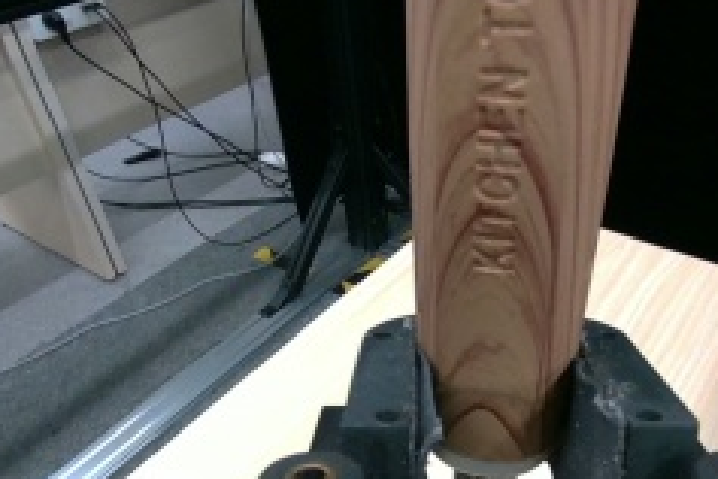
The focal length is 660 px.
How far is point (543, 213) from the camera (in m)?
0.081
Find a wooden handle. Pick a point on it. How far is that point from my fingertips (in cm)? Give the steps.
Where the fingertips would meet: pixel (492, 368), depth ≈ 11.4 cm
Wooden handle: pixel (519, 22), depth ≈ 7.1 cm
Forward = object depth − fingertip depth = 7.1 − 11.4 = -4.3 cm
Right of the fingertips ≈ -0.1 cm
Down from the fingertips ≈ -4.0 cm
Distance = √(forward² + right² + down²) = √((-4.3)² + (-0.1)² + (-4.0)²) = 5.9 cm
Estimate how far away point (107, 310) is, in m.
1.627
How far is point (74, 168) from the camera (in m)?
1.526
